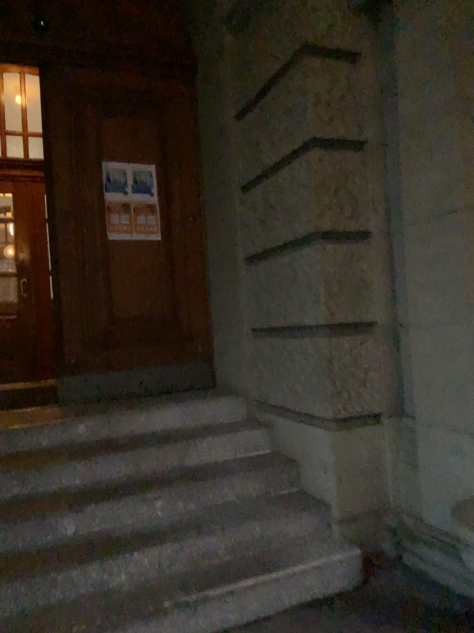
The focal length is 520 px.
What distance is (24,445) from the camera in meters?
3.08

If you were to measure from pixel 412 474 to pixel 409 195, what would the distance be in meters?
1.48

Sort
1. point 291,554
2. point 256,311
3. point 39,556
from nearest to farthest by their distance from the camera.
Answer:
point 39,556 < point 291,554 < point 256,311

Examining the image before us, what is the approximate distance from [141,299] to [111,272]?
0.31 meters

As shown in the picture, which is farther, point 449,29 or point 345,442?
point 345,442

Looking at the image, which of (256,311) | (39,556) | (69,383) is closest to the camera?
(39,556)

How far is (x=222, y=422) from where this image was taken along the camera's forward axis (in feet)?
11.4

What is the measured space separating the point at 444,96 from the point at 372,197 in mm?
683

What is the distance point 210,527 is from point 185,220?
2468 millimetres

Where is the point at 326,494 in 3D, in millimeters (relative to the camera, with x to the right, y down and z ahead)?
(495, 1016, 2881)

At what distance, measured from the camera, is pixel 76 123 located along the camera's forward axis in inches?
157

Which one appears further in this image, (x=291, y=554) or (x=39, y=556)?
(x=291, y=554)

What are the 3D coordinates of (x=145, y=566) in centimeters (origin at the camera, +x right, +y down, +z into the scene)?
(-42, 118, 242)

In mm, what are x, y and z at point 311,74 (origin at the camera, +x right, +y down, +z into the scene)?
(426, -1331, 2965)

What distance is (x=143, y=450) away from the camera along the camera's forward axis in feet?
10.4

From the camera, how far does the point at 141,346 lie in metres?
4.11

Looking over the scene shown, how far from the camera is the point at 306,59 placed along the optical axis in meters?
2.98

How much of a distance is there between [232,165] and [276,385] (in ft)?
5.37

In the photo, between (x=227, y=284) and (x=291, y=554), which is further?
(x=227, y=284)

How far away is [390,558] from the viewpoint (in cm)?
271

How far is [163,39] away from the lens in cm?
425

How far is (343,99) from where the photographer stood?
2.93 metres

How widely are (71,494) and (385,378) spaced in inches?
71.6
